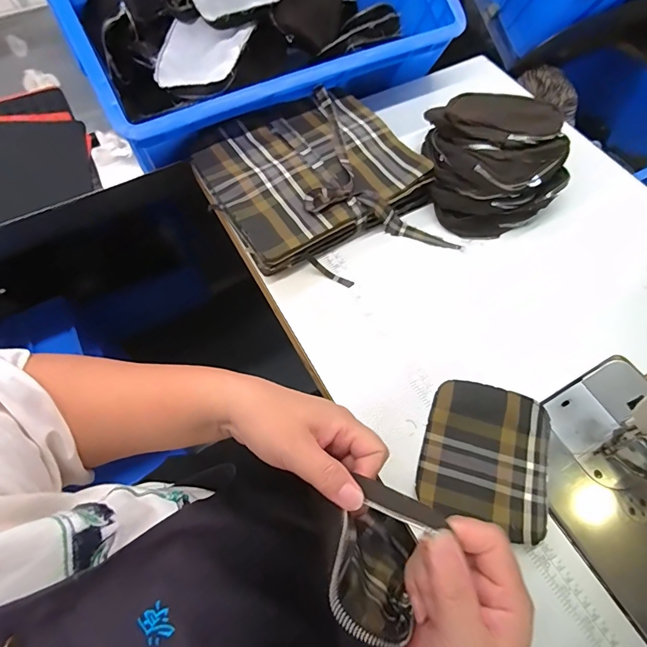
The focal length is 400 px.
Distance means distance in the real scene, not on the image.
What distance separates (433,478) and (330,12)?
67.3cm

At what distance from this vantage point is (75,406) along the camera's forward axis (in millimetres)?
301

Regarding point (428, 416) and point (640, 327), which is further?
point (640, 327)

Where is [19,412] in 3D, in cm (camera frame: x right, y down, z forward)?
(-19.9, 5.8, 26.3)

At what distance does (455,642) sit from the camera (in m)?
0.213

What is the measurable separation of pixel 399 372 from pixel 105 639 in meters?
0.317

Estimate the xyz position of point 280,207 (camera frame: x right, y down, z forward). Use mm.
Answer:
(-52, -139, 483)

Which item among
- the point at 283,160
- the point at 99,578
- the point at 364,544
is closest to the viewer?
the point at 99,578

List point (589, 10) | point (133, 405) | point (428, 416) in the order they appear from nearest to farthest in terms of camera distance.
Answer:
point (133, 405) → point (428, 416) → point (589, 10)

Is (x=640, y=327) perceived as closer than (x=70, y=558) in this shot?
No

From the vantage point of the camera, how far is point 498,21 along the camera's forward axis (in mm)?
826

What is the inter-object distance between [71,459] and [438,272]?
0.412 meters

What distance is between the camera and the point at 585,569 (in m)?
0.342

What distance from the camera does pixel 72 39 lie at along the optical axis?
1.502 feet

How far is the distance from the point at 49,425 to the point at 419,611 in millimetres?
275

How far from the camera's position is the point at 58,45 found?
63.4 centimetres

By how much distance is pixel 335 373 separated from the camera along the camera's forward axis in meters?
0.437

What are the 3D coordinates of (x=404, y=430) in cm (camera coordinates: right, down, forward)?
(8.1, 10.7, 40.1)

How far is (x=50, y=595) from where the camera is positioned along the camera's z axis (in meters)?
0.176

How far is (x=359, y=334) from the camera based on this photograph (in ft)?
1.483

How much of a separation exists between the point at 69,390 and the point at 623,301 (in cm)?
58.6

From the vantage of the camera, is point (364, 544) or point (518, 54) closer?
point (364, 544)

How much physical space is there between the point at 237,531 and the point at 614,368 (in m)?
0.407
